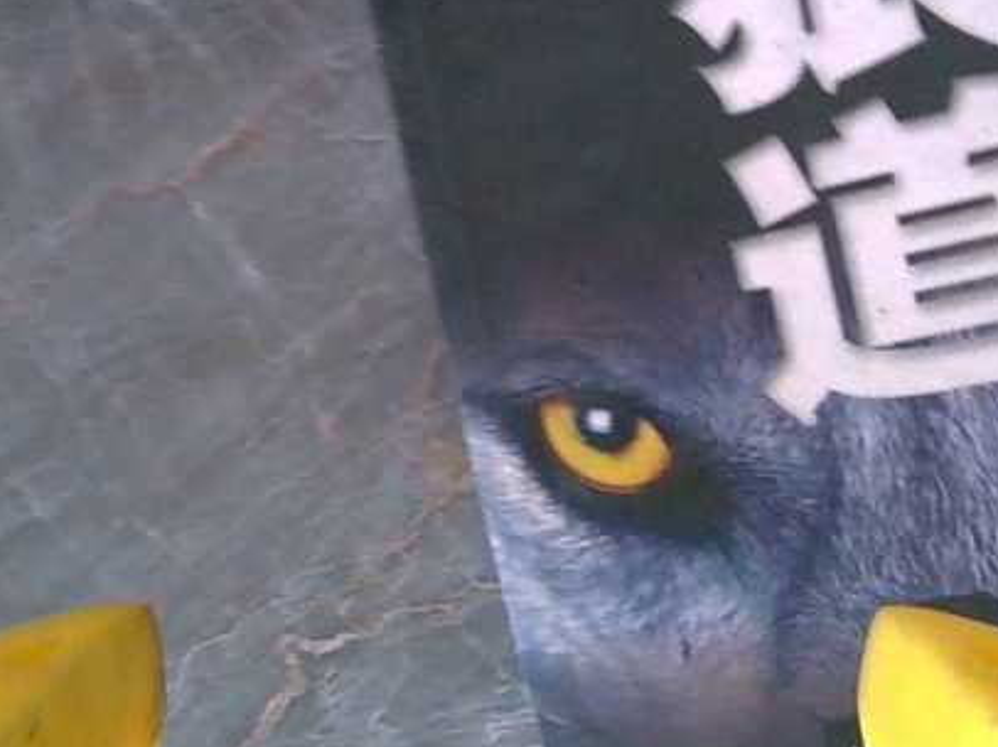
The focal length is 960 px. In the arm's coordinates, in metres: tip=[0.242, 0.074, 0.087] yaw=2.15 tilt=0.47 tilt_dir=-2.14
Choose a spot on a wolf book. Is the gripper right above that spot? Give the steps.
Wolf book: at (836, 47)
Where the gripper would land: (592, 503)
Gap right in the picture ≈ 0.036 m
Gap up in the picture ≈ 0.070 m
Picture right, in the arm's axes = (cos(yaw), sin(yaw)) = (cos(2.15), sin(2.15)) = (-0.547, 0.837)
Picture up, in the arm's axes = (-sin(yaw), cos(yaw)) = (-0.837, -0.547)
Move = gap right × picture right + gap up × picture up = 0.036 × (-0.547, 0.837) + 0.070 × (-0.837, -0.547) = (-0.078, -0.008) m
Goal = tip + move = (0.242, 0.074) + (-0.078, -0.008) = (0.164, 0.066) m
Length of the move = √((-0.078)² + (-0.008)²) = 0.078 m
Lined up (within 0.02 m)? 0.078 ≥ 0.02, so no
